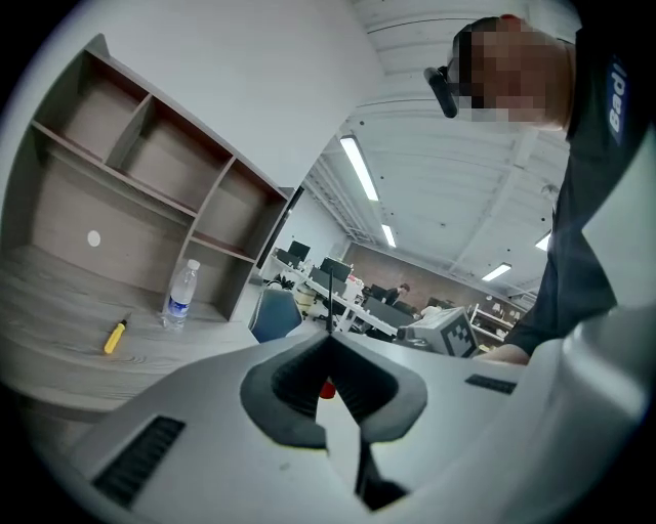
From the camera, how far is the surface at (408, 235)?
~381.0 centimeters

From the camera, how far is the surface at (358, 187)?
~297.4 centimeters

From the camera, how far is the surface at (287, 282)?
~352.2 centimeters

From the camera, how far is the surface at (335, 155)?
~234.3 centimeters

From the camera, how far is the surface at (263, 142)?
~51.2 centimeters

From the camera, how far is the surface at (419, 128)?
~127.4 centimeters

